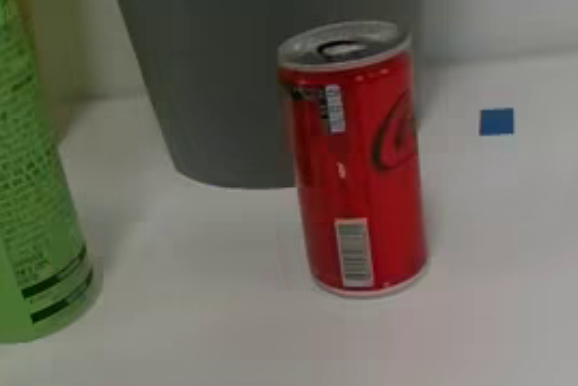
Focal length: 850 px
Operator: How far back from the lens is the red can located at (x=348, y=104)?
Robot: 0.315 meters
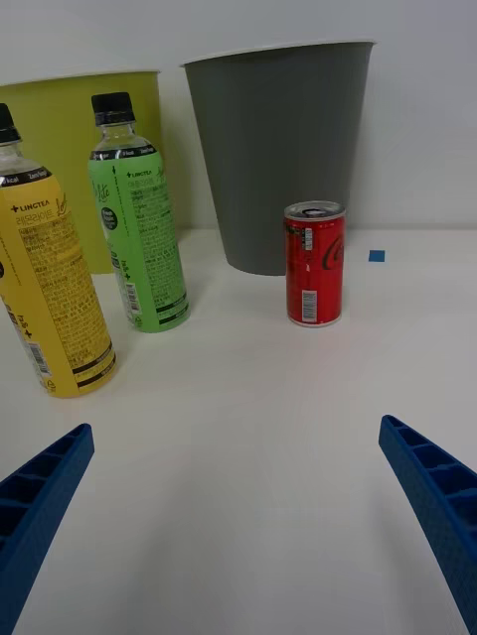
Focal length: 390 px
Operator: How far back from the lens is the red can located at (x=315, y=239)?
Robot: 0.318 meters
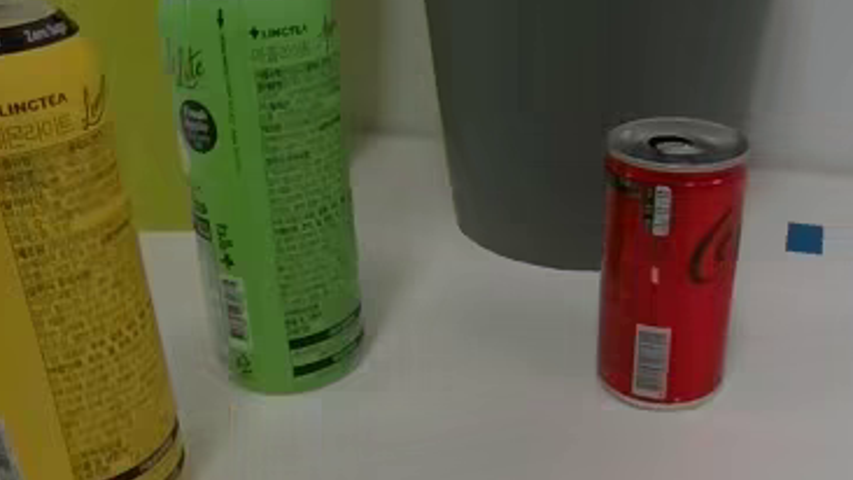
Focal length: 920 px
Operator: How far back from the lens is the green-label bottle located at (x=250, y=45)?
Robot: 0.309 meters
